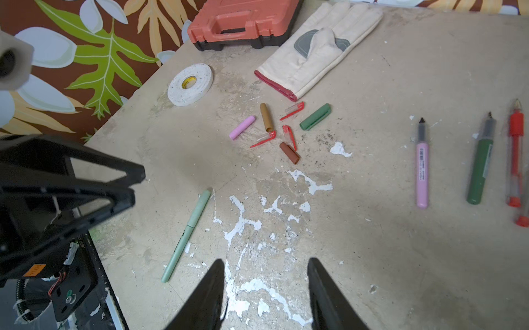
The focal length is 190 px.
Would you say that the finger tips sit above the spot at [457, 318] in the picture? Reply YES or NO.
YES
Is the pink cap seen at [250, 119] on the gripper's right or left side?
left
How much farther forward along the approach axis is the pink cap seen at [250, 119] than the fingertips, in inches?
11.1
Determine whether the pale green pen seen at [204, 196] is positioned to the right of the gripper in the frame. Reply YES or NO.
NO
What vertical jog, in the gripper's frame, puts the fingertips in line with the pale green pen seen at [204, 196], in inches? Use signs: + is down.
3.6
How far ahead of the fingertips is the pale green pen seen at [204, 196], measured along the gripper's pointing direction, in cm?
18.9
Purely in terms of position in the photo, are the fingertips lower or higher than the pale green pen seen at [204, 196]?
lower
